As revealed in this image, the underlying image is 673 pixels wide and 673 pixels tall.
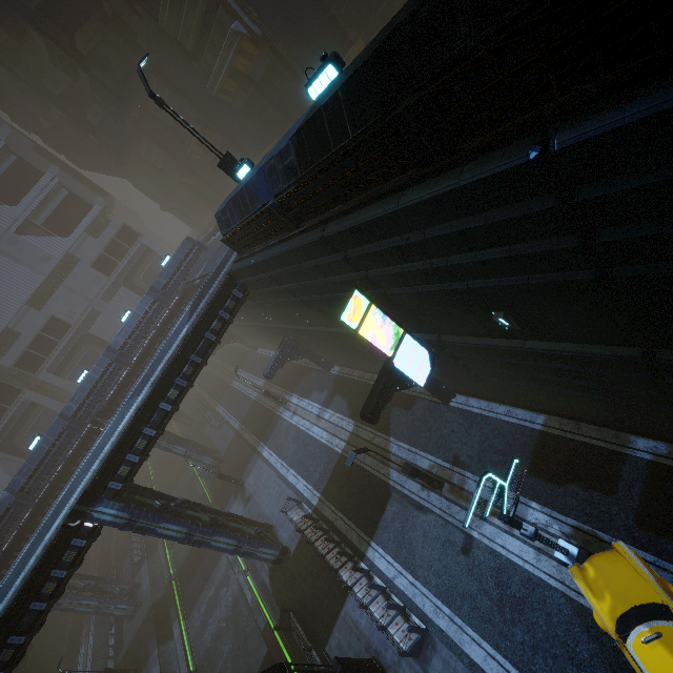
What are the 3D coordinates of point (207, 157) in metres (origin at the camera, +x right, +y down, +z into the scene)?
(-13.97, -19.45, 36.50)

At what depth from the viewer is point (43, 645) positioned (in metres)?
36.9

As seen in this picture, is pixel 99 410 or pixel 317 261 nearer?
pixel 317 261

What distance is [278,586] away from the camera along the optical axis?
65.1ft

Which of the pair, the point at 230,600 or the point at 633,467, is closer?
the point at 633,467

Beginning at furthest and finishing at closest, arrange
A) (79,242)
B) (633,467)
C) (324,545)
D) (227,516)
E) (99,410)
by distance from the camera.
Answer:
(79,242), (99,410), (227,516), (324,545), (633,467)

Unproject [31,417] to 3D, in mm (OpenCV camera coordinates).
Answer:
(-40199, 10724, 44281)

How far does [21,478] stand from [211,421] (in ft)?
54.0

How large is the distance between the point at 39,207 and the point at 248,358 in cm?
3377

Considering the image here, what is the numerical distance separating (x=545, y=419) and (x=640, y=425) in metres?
3.25

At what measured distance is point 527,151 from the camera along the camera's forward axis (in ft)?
15.8

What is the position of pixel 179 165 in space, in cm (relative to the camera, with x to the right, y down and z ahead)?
(-1924, -2092, 4119)

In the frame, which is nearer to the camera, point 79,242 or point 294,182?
point 294,182

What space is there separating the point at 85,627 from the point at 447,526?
45.0 meters

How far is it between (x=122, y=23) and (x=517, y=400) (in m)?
39.0

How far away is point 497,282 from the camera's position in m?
7.75

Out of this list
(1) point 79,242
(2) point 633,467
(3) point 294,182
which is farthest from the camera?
(1) point 79,242

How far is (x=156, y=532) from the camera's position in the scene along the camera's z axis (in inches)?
654

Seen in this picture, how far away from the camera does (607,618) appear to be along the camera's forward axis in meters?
8.86

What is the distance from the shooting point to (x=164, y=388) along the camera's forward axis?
16.3m

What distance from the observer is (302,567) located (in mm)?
19266

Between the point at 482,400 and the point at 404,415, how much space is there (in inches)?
185

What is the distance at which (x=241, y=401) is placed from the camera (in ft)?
125
